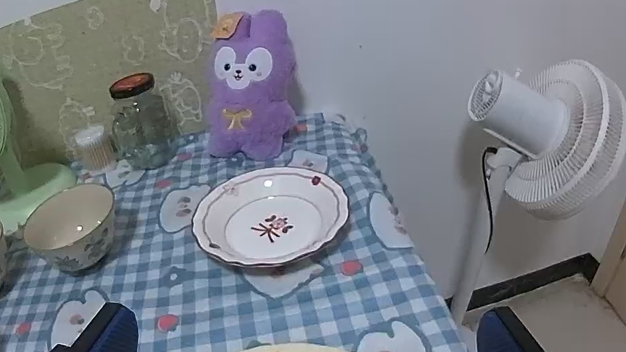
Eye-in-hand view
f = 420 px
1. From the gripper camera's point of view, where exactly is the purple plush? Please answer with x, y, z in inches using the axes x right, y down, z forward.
-3.1, -4.2, 23.1
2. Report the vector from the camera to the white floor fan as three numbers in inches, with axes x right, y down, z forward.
16.0, -4.1, 23.2
